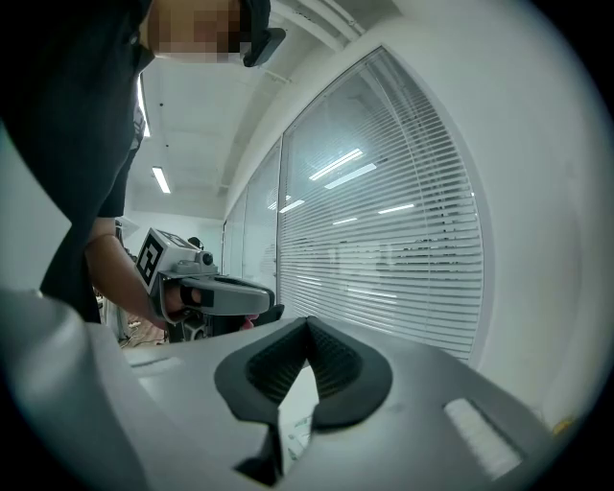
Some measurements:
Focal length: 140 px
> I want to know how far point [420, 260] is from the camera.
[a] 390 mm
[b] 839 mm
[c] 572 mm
[a] 390 mm
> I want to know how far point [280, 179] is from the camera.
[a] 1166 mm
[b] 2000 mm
[a] 1166 mm
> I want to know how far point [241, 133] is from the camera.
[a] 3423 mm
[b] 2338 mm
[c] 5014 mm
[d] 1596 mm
[b] 2338 mm
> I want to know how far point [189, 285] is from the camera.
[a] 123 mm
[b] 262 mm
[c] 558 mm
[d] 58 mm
[a] 123 mm
